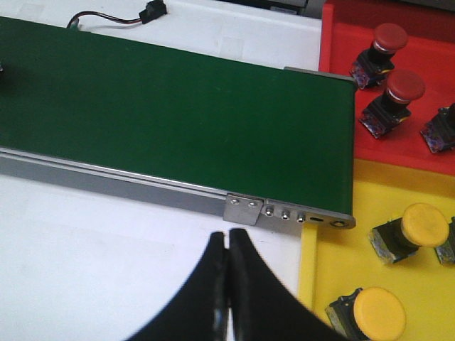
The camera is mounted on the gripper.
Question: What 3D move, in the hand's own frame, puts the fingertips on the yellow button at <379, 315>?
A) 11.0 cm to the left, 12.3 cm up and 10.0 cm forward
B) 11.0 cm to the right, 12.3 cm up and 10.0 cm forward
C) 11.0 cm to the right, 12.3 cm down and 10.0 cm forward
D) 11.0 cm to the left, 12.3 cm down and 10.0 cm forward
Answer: C)

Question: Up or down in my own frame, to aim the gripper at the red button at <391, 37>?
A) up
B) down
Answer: A)

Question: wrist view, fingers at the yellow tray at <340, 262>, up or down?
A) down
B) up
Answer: A)

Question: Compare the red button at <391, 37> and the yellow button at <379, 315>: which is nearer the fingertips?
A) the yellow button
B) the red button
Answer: A)

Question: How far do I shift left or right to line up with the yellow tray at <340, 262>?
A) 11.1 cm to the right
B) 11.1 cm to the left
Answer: A)

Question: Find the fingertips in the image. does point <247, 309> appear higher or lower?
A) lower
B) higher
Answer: A)

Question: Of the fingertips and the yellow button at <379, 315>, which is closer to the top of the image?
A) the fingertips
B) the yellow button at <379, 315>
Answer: A)

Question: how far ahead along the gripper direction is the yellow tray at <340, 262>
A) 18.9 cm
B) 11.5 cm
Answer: A)

